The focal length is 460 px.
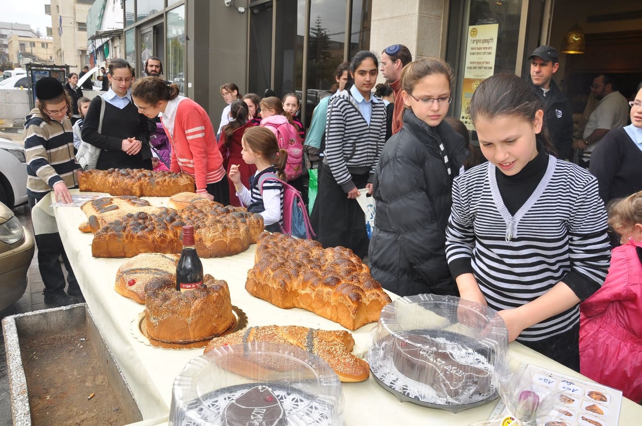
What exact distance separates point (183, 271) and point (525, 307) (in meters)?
1.39

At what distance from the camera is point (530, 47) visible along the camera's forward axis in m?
4.98

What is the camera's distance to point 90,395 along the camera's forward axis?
2754mm

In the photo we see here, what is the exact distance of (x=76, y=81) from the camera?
1645 cm

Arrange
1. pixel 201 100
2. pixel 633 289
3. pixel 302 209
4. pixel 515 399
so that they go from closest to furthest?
pixel 515 399 → pixel 633 289 → pixel 302 209 → pixel 201 100

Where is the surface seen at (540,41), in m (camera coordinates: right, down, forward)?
(2.35, -1.84, 4.97)

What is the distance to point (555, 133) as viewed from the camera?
4.26 m

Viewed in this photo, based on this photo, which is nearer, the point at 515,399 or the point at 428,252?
the point at 515,399

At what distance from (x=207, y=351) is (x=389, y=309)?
66cm

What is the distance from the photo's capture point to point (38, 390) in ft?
8.89

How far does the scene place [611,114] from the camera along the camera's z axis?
589 cm

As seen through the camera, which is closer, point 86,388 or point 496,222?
point 496,222

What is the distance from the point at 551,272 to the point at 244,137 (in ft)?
8.41

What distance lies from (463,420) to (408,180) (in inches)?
46.4

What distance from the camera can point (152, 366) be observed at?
5.48 ft

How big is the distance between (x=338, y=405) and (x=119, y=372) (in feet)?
5.88

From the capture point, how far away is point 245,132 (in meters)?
3.72

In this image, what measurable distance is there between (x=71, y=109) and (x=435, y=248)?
405 cm

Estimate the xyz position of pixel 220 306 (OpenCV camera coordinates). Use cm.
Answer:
(-41, 38, 189)

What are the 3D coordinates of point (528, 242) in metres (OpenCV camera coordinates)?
(0.80, 0.12, 1.79)

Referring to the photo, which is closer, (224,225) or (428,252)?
(428,252)

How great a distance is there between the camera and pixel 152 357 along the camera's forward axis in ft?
5.67

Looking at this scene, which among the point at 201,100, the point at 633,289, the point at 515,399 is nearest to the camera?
the point at 515,399
